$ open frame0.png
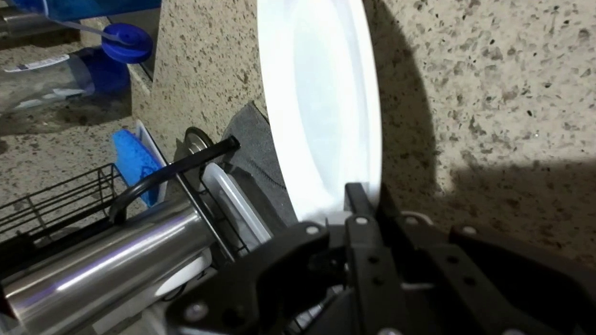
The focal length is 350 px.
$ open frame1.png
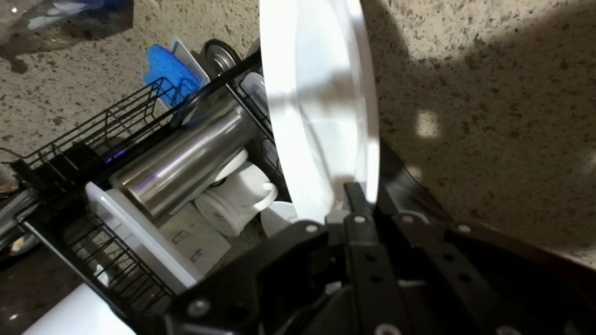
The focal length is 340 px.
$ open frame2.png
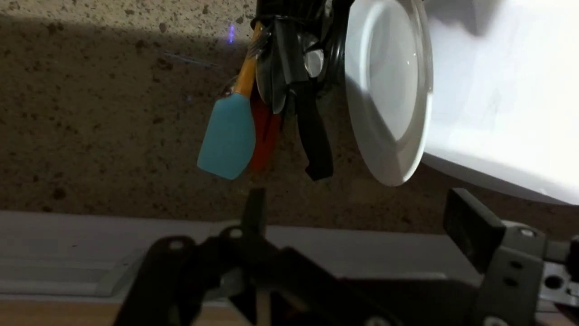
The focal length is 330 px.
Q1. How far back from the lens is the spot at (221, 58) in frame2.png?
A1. Around 0.474 m.

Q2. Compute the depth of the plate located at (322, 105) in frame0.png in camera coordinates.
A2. It's roughly 0.240 m from the lens.

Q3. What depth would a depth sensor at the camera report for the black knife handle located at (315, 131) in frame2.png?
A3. I'd estimate 0.357 m.

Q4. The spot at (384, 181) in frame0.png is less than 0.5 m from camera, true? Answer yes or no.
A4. yes

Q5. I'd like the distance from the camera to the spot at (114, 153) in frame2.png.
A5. Depth: 0.463 m.

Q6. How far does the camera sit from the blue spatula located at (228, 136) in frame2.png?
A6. Its depth is about 0.357 m.

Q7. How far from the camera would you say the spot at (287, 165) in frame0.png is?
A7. 0.279 m, roughly.

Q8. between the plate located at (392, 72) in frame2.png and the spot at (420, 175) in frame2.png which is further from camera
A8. The more distant is the spot at (420, 175) in frame2.png.

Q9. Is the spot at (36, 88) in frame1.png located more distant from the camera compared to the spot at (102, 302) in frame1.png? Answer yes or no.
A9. yes

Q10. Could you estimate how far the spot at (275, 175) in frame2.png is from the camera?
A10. Roughly 0.483 m.

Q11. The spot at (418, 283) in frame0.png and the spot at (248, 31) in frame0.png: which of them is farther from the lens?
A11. The spot at (248, 31) in frame0.png.

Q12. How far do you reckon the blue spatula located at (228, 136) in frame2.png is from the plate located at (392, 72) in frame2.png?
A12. ~0.184 m

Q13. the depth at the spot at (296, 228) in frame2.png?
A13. I'd estimate 0.487 m.

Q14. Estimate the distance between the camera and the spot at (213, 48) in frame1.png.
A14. Estimated at 0.534 m.

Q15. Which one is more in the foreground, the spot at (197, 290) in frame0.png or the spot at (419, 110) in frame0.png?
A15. The nearer one is the spot at (197, 290) in frame0.png.

